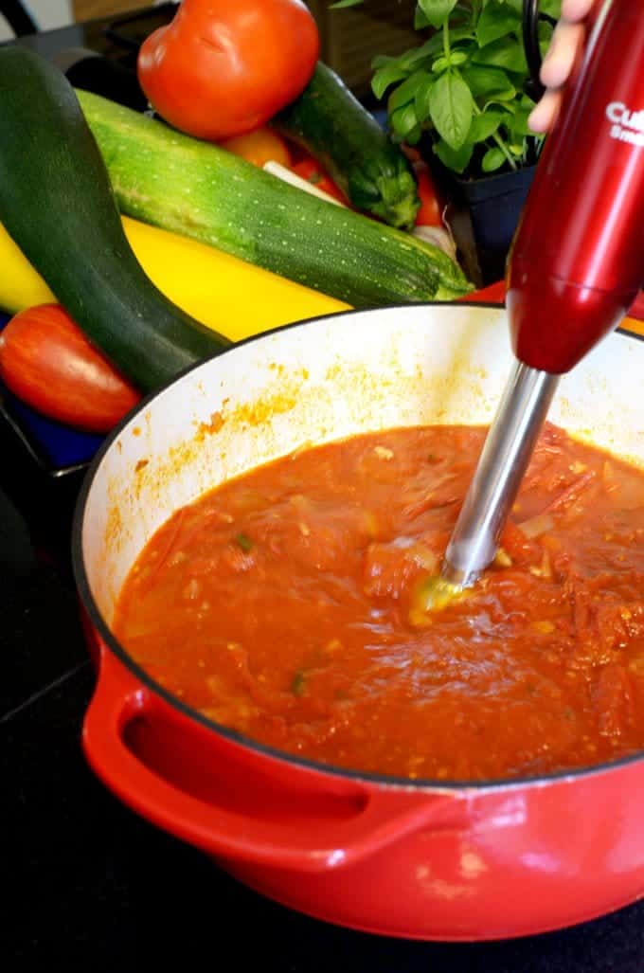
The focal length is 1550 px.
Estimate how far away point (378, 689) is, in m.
0.704
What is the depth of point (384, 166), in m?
1.015
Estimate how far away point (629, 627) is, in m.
0.740
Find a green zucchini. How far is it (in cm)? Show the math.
Pixel: (261, 214)
Edge pixels: (90, 127), (463, 293)
Span in pixels = sqrt((463 - 90)^2 + (293 - 127)^2) = 408 px
Physical span: about 26.3 cm
Distance = focal length * physical span / span in pixels = 1550 * 26.3 / 408 = 99.9 cm
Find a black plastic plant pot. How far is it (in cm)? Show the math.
Pixel: (495, 216)
Edge pixels: (485, 283), (503, 172)
Span in pixels = sqrt((503 - 485)^2 + (283 - 172)^2) = 112 px
Physical span: about 6.9 cm
Distance = focal length * physical span / span in pixels = 1550 * 6.9 / 112 = 95.5 cm
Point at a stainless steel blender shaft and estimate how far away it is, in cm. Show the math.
Pixel: (498, 473)
Edge pixels: (456, 585), (537, 369)
Span in pixels = sqrt((537 - 456)^2 + (585 - 369)^2) = 231 px
Physical span: about 10.5 cm
Distance = focal length * physical span / span in pixels = 1550 * 10.5 / 231 = 70.5 cm
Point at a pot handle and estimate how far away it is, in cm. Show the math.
Pixel: (243, 827)
Edge pixels: (82, 743), (462, 827)
Span in pixels = sqrt((462 - 82)^2 + (827 - 743)^2) = 389 px
Physical span: about 14.6 cm
Distance = focal length * physical span / span in pixels = 1550 * 14.6 / 389 = 58.2 cm
